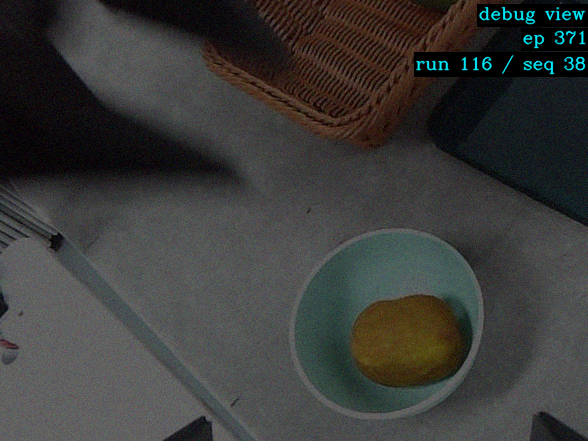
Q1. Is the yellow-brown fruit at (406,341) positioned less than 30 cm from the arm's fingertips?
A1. yes

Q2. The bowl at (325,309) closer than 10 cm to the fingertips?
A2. no

